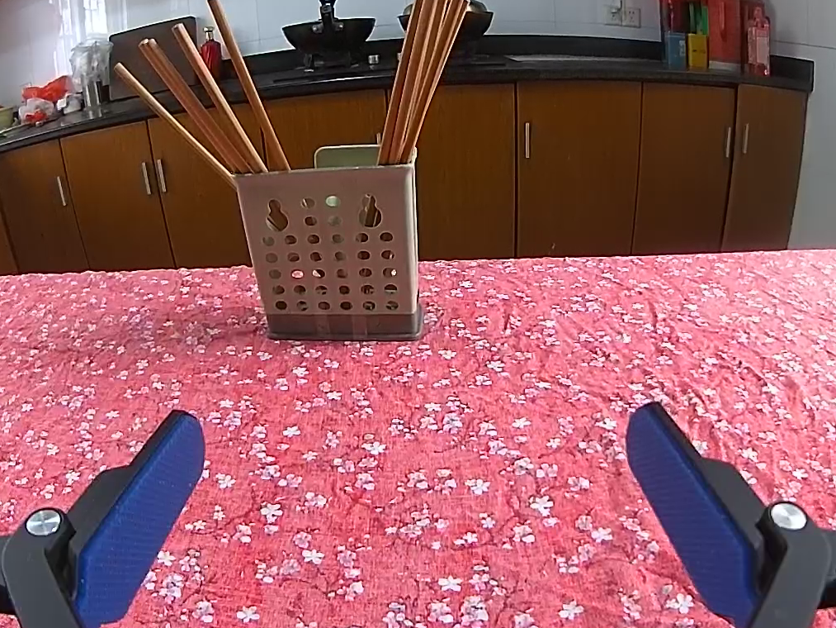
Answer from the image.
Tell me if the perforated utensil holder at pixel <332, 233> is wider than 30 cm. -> no
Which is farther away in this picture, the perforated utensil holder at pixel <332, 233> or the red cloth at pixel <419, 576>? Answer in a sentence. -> Between the perforated utensil holder at pixel <332, 233> and the red cloth at pixel <419, 576>, the object deeper in the scene is the perforated utensil holder.
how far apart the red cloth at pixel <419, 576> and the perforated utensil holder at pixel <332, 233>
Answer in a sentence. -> distance from the red cloth at pixel <419, 576> to the perforated utensil holder at pixel <332, 233> is roughly 23.2 cm
